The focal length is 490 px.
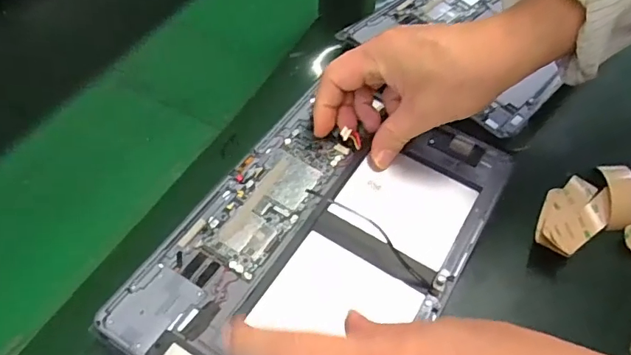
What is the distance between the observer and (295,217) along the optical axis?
0.325 m

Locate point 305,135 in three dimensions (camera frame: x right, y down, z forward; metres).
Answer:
(-0.007, -0.032, 0.367)

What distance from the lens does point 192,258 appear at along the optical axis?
303 millimetres

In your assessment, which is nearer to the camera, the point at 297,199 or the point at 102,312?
the point at 102,312

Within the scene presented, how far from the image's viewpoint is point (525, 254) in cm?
34.4

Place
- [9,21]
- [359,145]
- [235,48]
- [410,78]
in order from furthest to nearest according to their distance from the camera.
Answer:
[9,21], [235,48], [359,145], [410,78]

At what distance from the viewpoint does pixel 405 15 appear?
0.451 metres

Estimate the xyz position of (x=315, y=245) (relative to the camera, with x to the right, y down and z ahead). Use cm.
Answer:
(0.0, 4.4, 31.3)

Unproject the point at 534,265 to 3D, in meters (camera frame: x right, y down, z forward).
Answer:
(0.154, 0.062, 0.338)

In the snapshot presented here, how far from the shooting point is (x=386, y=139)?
341mm

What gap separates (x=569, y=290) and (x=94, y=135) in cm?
37.7

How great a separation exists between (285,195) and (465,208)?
0.125 metres

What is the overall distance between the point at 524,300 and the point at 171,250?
0.773 ft

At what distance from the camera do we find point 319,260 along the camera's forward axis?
30.9 centimetres

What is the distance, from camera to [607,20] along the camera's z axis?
25.7 cm

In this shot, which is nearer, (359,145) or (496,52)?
(496,52)

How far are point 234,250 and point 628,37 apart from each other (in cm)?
26.8

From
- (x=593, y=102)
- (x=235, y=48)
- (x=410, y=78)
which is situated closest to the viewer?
(x=410, y=78)

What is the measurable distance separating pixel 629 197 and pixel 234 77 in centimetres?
33.3

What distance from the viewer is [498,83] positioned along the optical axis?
11.64 inches

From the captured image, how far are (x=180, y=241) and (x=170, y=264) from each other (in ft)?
0.054

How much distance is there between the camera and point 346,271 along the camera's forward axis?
12.02 inches

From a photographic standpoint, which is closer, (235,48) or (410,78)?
(410,78)
